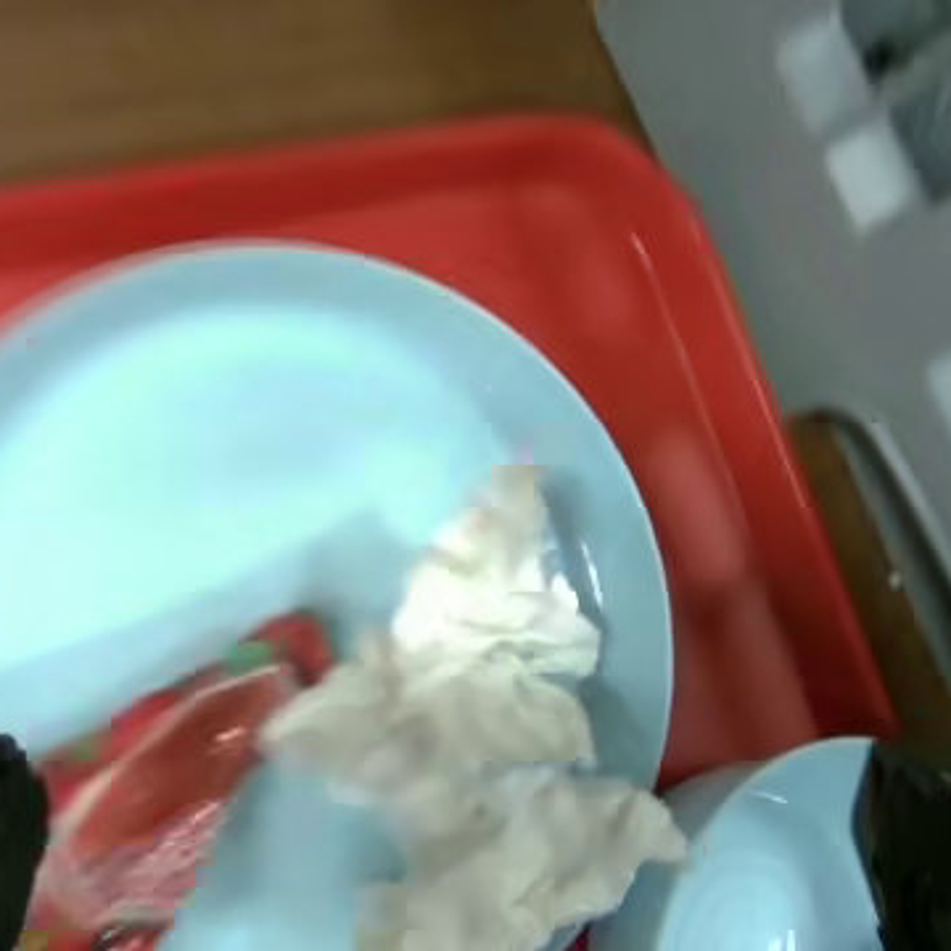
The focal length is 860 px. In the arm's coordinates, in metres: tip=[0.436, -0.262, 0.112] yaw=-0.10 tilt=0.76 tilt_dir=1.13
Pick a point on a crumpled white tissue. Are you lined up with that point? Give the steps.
Crumpled white tissue: at (490, 714)
Going straight down, the gripper lands at: (309, 738)
Gap right in the picture ≈ 0.041 m
Gap up in the picture ≈ 0.005 m
Picture right, in the arm's axes = (cos(yaw), sin(yaw)) = (cos(-0.10), sin(-0.10)) = (0.995, -0.100)
Picture up, in the arm's axes = (-sin(yaw), cos(yaw)) = (0.100, 0.995)
Move = gap right · picture right + gap up · picture up = 0.041 · (0.995, -0.100) + 0.005 · (0.100, 0.995) = (0.041, 0.001) m
New position = tip + move = (0.436, -0.262) + (0.041, 0.001) = (0.477, -0.261) m
Length of the move = √(0.041² + 0.001²) = 0.041 m
Lined up (within 0.02 m)? 0.041 ≥ 0.02, so no
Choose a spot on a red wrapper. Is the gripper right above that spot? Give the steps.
Red wrapper: at (175, 767)
Going straight down, the gripper lands at: (309, 738)
Gap right in the picture ≈ -0.027 m
Gap up in the picture ≈ -0.006 m
Picture right, in the arm's axes = (cos(yaw), sin(yaw)) = (cos(-0.10), sin(-0.10)) = (0.995, -0.100)
Picture up, in the arm's axes = (-sin(yaw), cos(yaw)) = (0.100, 0.995)
Move = gap right · picture right + gap up · picture up = -0.027 · (0.995, -0.100) + (-0.006) · (0.100, 0.995) = (-0.027, -0.003) m
New position = tip + move = (0.436, -0.262) + (-0.027, -0.003) = (0.409, -0.265) m
Length of the move = √((-0.027)² + (-0.003)²) = 0.027 m
Lined up (within 0.02 m)? 0.027 ≥ 0.02, so no
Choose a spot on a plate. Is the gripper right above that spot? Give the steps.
Plate: at (188, 476)
Going straight down, the gripper lands at: (309, 738)
Gap right in the picture ≈ -0.029 m
Gap up in the picture ≈ 0.060 m
Picture right, in the arm's axes = (cos(yaw), sin(yaw)) = (cos(-0.10), sin(-0.10)) = (0.995, -0.100)
Picture up, in the arm's axes = (-sin(yaw), cos(yaw)) = (0.100, 0.995)
Move = gap right · picture right + gap up · picture up = -0.029 · (0.995, -0.100) + 0.060 · (0.100, 0.995) = (-0.023, 0.063) m
New position = tip + move = (0.436, -0.262) + (-0.023, 0.063) = (0.413, -0.199) m
Length of the move = √((-0.023)² + 0.063²) = 0.067 m
Lined up (within 0.02 m)? 0.067 ≥ 0.02, so no
